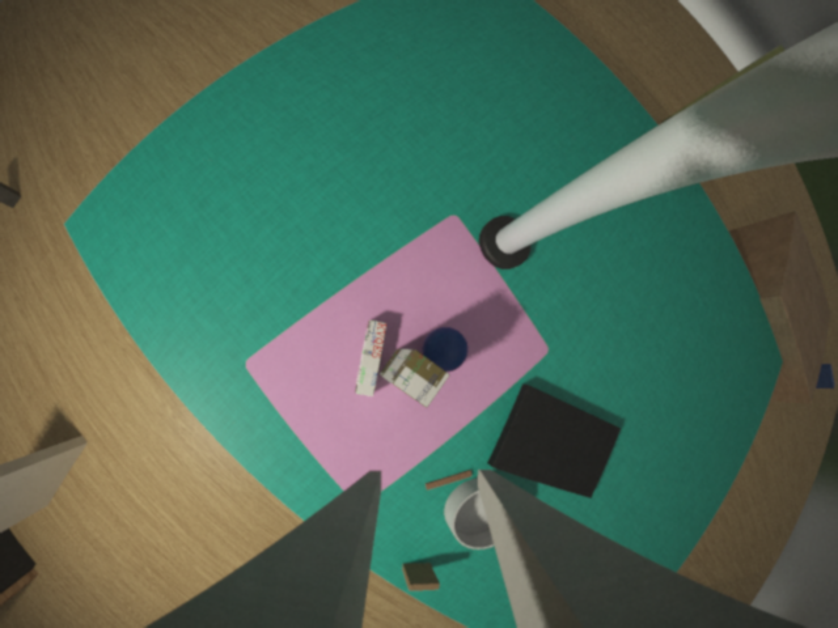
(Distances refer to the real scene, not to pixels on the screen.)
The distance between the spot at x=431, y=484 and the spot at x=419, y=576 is 6.3 in.
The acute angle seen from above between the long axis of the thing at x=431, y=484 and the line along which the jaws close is 13 deg.
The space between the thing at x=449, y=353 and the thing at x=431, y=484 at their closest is 6.9 in.
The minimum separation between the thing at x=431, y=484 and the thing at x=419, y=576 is 5.8 in.
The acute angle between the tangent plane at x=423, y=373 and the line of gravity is 90 deg.
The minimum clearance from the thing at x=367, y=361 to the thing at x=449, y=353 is 2.2 in.
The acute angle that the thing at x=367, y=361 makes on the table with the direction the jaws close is 80 deg.
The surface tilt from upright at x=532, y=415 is 90 deg.
